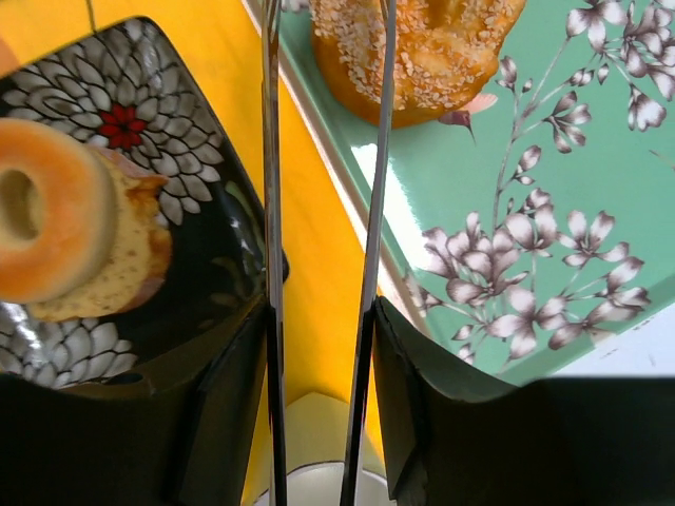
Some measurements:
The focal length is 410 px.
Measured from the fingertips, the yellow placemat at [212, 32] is 220 millimeters away.
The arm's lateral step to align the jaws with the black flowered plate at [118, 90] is 135 millimeters to the left.
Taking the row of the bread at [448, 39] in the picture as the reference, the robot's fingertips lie below it.
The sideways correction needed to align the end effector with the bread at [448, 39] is 64 millimeters to the right.
